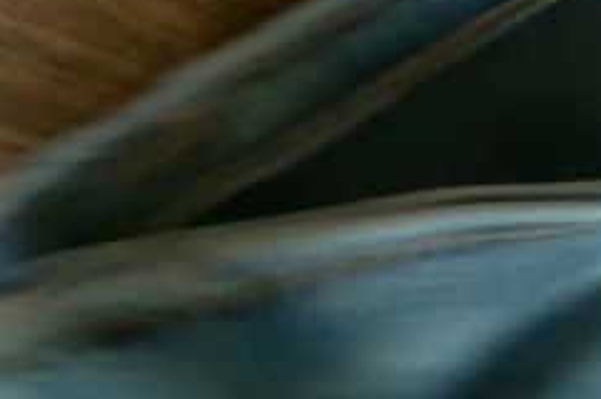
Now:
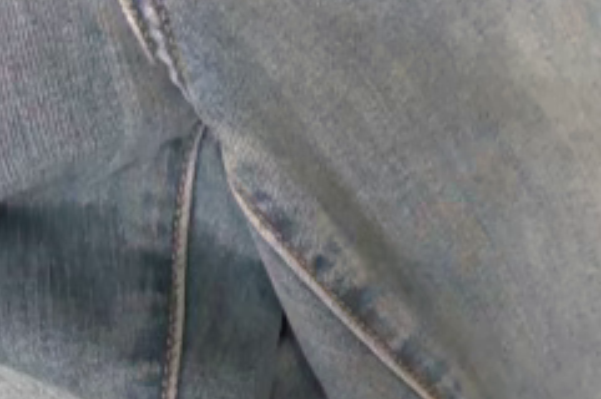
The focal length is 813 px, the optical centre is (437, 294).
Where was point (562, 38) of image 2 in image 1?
out of view
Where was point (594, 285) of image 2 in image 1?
out of view
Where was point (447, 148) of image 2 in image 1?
out of view
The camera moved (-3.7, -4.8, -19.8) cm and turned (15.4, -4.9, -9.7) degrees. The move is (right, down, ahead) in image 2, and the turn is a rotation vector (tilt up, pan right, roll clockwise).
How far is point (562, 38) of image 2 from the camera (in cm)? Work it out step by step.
In image 1: out of view, so can't triangulate
Depth by eye ≈ 22.1 cm
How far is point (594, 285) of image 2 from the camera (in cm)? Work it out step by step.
In image 1: out of view, so can't triangulate
Depth by eye ≈ 26.0 cm
